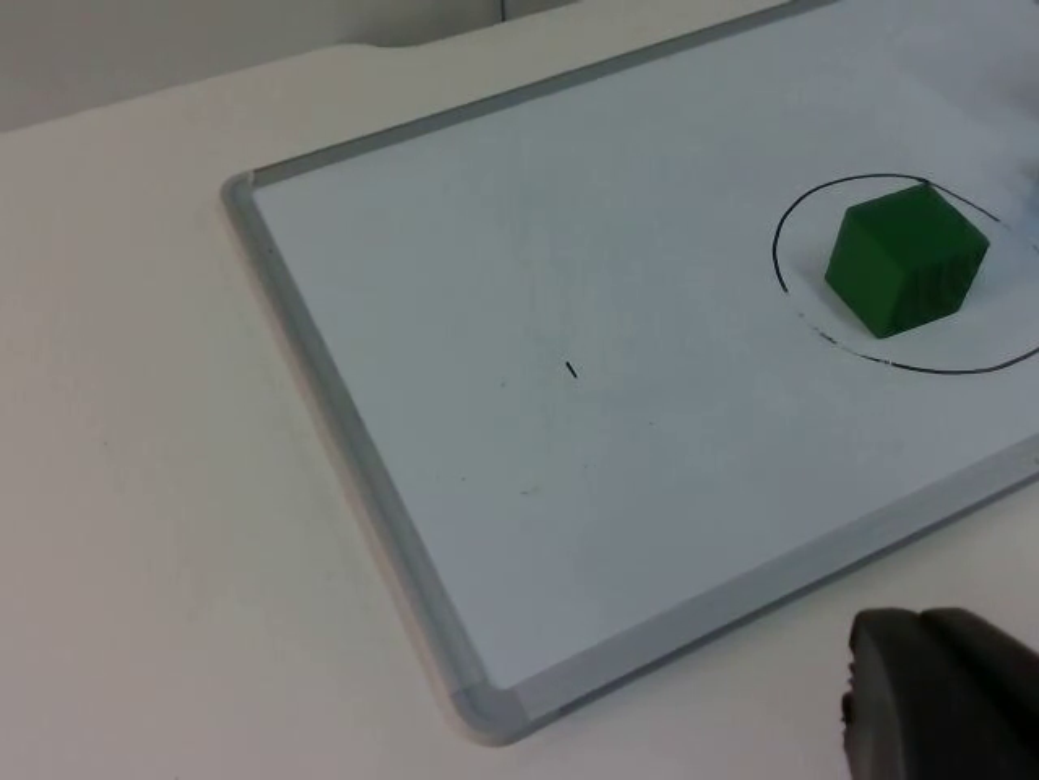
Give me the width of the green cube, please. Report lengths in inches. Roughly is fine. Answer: 3
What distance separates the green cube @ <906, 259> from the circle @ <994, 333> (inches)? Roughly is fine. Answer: 3
